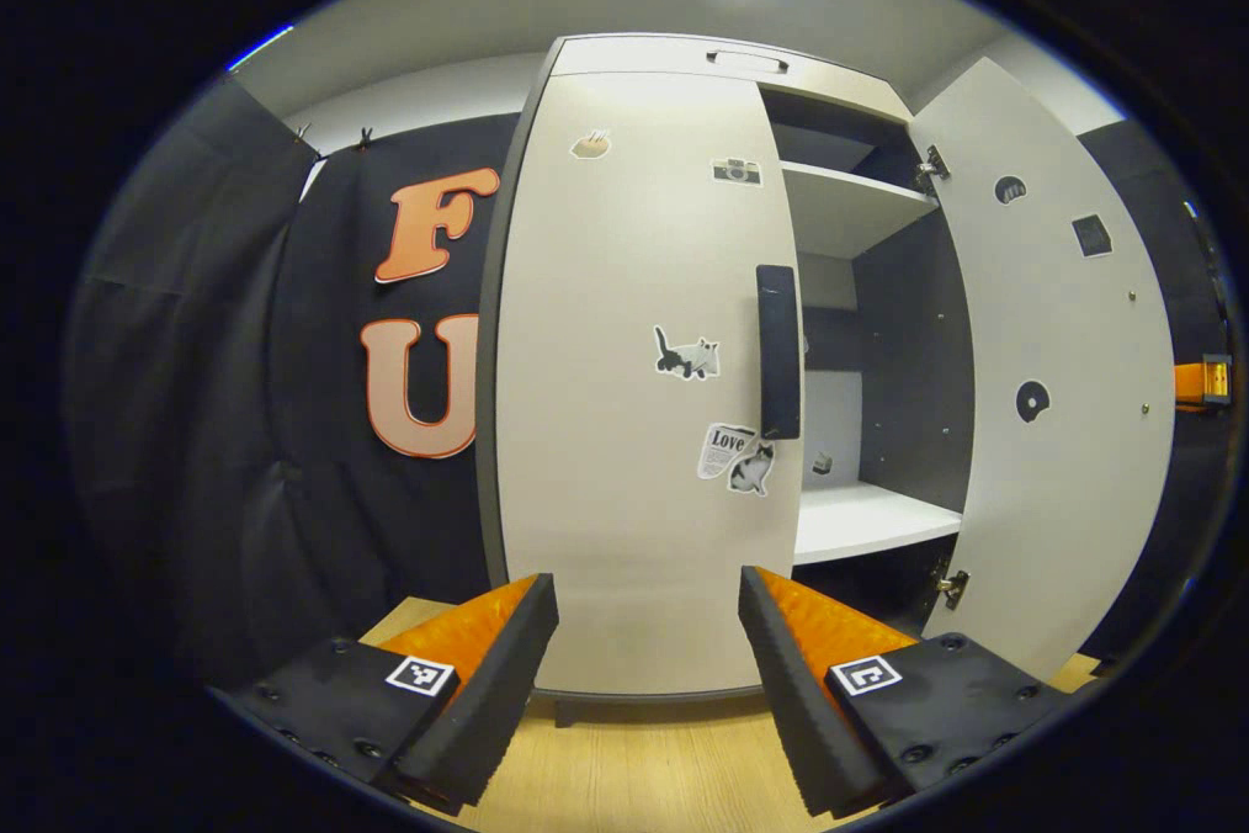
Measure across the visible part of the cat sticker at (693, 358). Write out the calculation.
Physical size ~ 5.0 cm
Opposite edges: (657, 349), (718, 365)
Size in pixels = sqrt((718 - 657)**2 + (365 - 349)**2) = 63 px
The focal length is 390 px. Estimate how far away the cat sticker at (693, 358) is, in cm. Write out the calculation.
Depth = focal length * physical size / size in pixels = 390 * 5.0 / 63 = 31.0 cm
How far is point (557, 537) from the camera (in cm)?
30.9
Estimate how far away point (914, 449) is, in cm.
45.8
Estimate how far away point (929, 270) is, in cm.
39.2
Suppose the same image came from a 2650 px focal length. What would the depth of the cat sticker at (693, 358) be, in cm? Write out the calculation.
Depth = focal length * physical size / size in pixels = 2650 * 5.0 / 63 = 210.3 cm
